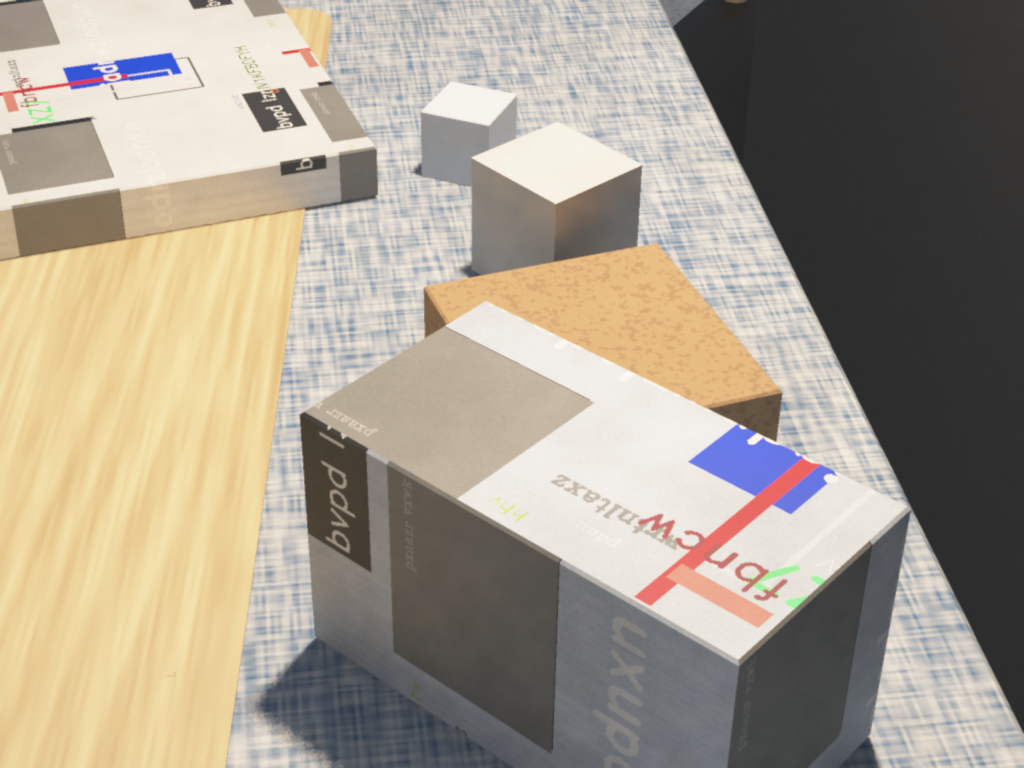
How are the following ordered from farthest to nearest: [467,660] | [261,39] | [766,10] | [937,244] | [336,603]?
[766,10], [937,244], [261,39], [336,603], [467,660]

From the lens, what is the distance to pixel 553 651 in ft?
1.330

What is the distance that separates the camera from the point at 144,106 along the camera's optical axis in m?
0.675

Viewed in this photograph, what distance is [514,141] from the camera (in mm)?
609

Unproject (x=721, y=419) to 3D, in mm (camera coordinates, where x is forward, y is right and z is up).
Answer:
(431, 50, -8)

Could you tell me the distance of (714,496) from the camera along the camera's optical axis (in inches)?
16.05

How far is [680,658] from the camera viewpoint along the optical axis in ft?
1.234

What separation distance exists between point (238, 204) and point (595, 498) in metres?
0.279

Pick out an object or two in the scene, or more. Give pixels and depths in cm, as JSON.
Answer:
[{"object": "box", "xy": [593, 560], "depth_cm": 38.9}]

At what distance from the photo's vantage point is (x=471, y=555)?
41.0 cm

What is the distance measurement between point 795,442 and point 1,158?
29.9 centimetres

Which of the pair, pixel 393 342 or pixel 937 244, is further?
pixel 937 244

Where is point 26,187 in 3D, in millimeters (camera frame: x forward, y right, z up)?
(624, -167, 68)

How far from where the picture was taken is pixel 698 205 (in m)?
0.663

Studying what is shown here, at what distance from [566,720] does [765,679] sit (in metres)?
0.056

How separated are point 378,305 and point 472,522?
212 mm

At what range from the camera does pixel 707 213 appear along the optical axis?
0.658 meters

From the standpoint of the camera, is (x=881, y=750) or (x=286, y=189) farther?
(x=286, y=189)
